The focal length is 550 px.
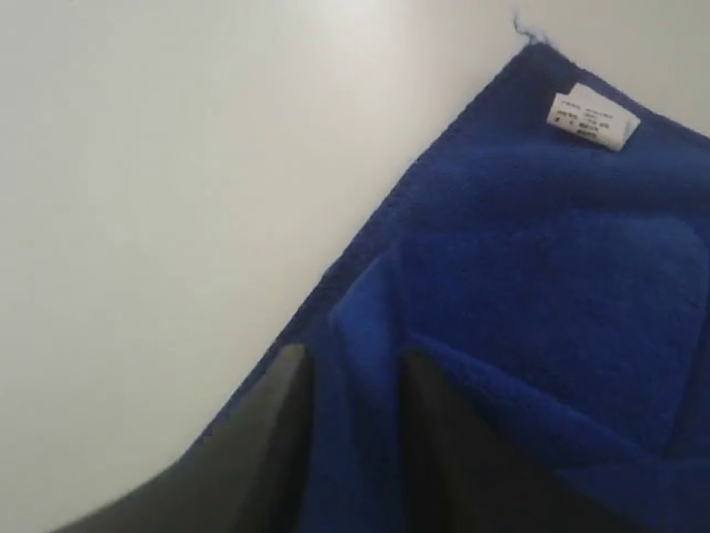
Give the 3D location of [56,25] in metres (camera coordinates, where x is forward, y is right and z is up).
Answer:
(0.262, -0.144, 0.117)

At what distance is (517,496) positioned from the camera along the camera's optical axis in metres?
0.07

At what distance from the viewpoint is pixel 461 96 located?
0.20 metres

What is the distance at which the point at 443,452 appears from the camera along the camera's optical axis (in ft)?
0.26

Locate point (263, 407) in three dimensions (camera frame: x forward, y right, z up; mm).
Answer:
(91, -15, -23)

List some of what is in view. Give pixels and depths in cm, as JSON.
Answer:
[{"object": "small white label", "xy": [595, 117], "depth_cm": 17.7}]

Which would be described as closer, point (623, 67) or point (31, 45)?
point (623, 67)

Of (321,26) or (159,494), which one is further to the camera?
(321,26)

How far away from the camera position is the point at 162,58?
23.8cm

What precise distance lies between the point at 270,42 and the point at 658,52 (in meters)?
0.15

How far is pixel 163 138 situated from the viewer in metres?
0.22

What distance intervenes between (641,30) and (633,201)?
0.07 meters

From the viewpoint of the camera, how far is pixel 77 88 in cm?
24.2

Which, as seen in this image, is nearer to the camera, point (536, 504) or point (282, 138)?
point (536, 504)

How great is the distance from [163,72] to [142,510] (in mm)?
213

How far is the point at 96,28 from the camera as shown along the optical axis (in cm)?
25.5

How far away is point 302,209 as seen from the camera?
19.6 centimetres
